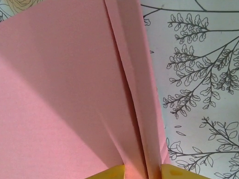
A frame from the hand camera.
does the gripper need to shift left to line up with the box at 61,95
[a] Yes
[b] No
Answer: a
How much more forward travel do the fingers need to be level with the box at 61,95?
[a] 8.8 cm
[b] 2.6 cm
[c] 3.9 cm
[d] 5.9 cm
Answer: c
